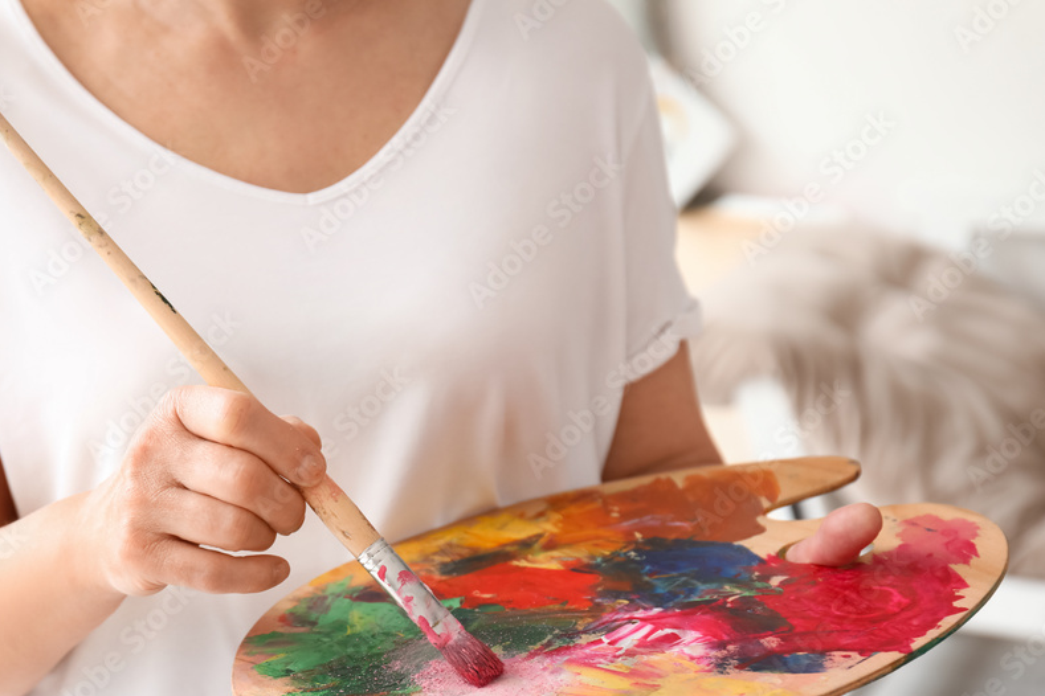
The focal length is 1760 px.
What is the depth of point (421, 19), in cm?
92.2
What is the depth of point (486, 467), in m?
0.925
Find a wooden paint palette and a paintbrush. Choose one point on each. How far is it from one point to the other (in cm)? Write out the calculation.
Wooden paint palette: at (615, 621), depth ≈ 79.9 cm
Paintbrush: at (225, 377), depth ≈ 77.0 cm
Gap across the image ≈ 20.4 cm
Depth gap = 79.9 - 77.0 = 2.9 cm
Distance = sqrt(gap across the image^2 + depth gap^2) = sqrt(20.4^2 + 2.9^2) = 20.6 cm
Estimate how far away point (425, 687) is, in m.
0.756
